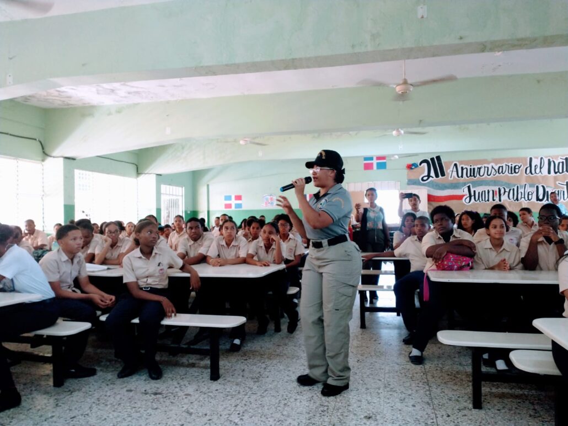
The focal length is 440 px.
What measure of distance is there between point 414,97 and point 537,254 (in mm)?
3646

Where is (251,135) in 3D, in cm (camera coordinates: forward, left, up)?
(727, 53, 127)

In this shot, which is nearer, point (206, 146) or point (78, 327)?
point (78, 327)

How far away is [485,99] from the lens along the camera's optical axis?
20.6 ft

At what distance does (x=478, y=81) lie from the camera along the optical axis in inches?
248

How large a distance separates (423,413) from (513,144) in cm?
852

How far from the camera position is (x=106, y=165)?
11047mm

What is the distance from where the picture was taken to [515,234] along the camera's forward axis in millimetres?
5059

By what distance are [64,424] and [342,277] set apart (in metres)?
1.77

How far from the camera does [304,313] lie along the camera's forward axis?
2.82 m

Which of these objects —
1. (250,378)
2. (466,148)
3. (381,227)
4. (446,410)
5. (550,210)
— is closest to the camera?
(446,410)

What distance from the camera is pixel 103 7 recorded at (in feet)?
13.7

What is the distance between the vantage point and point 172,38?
159 inches

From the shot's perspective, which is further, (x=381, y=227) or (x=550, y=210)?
(x=381, y=227)

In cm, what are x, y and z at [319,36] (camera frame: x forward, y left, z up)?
(375, -30, 150)

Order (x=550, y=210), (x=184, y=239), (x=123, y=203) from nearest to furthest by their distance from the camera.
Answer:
(x=550, y=210), (x=184, y=239), (x=123, y=203)

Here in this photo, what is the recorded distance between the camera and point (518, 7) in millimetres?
3438

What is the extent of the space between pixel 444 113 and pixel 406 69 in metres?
0.98

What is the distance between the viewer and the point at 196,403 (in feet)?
8.78

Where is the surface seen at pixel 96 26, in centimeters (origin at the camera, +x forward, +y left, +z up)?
(422, 179, 178)

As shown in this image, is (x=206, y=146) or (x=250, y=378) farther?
(x=206, y=146)

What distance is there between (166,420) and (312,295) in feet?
3.63

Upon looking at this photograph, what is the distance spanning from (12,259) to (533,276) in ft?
11.6
